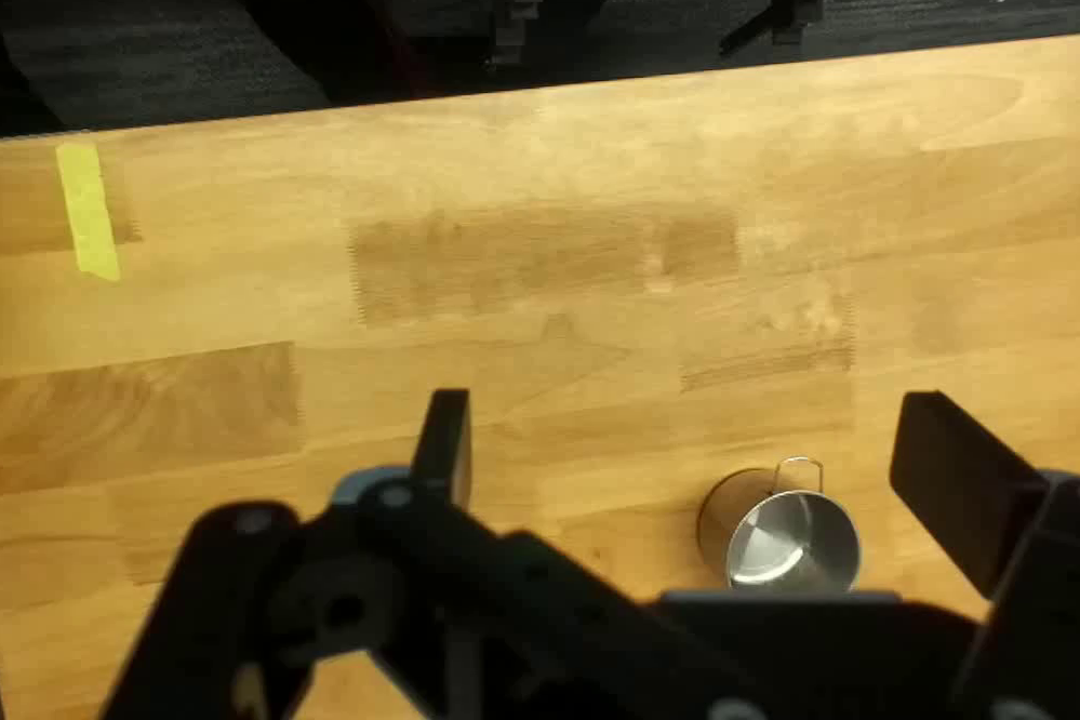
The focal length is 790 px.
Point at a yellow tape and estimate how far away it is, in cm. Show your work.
Position in the image: (89, 211)
Opposite edges: (74, 143), (100, 278)
Size in pixels = √((100 - 74)² + (278 - 143)²) = 137 px
Actual size ≈ 8.7 cm
Depth = focal length × actual size / size in pixels = 790 × 8.7 / 137 = 50.2 cm
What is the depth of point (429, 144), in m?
0.536
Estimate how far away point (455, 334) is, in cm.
55.0
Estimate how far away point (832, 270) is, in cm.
57.8
